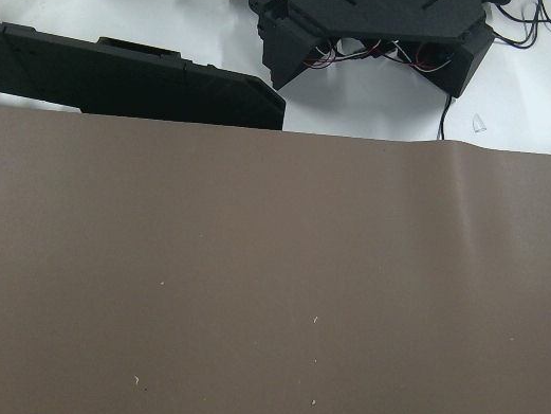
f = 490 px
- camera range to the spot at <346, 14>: 58 centimeters
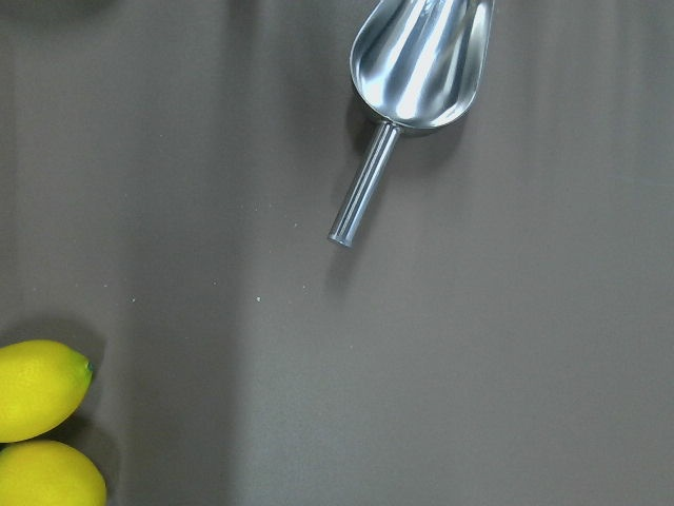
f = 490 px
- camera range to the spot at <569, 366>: 41 centimeters
